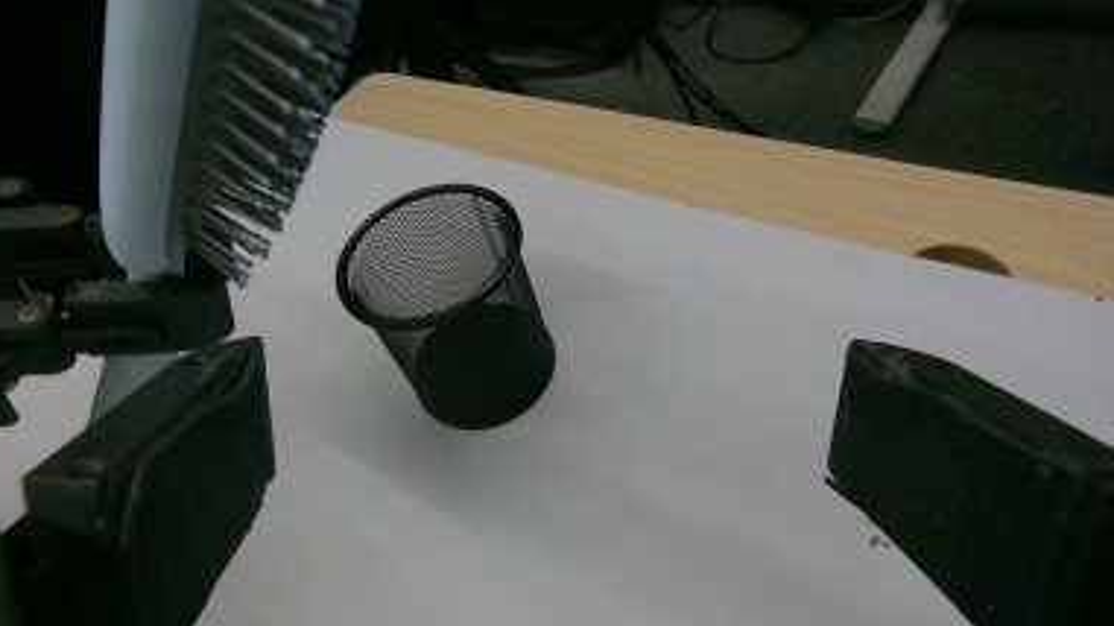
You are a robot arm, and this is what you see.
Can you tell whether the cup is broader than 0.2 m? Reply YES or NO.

NO

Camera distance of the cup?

Roughly 0.346 m

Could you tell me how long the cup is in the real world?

Roughly 0.126 m

